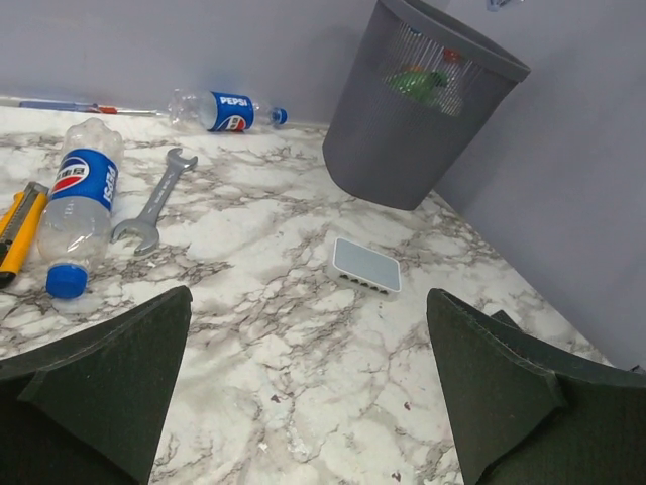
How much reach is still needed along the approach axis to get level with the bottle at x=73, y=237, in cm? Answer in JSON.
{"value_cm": 16.2}
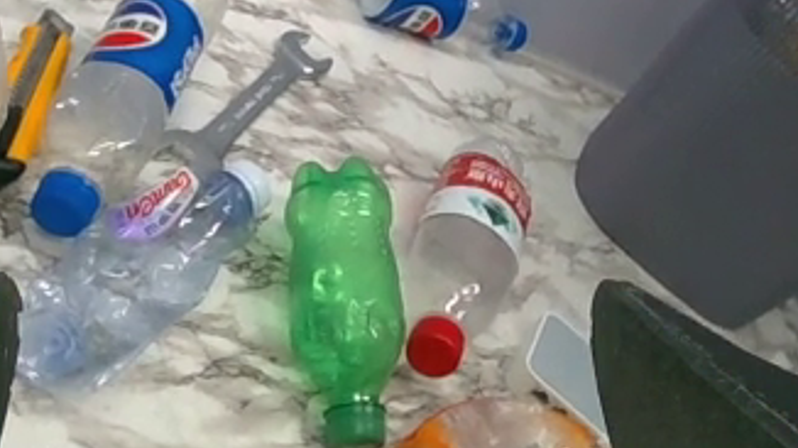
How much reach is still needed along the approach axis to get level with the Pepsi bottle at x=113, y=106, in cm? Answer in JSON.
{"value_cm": 27.1}
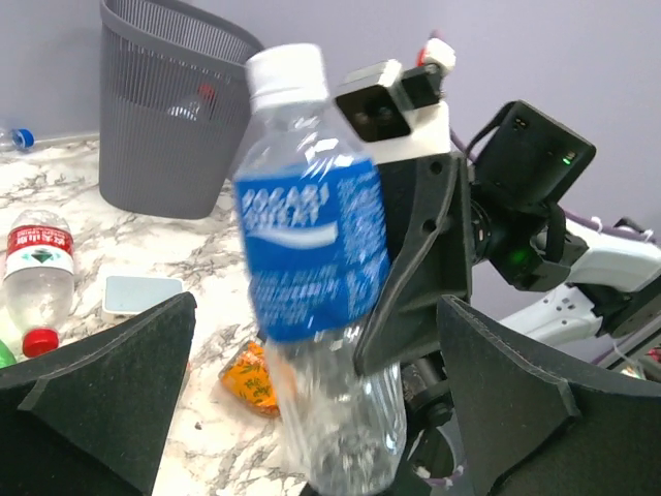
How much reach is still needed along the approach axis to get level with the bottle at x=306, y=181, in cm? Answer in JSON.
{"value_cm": 4.7}
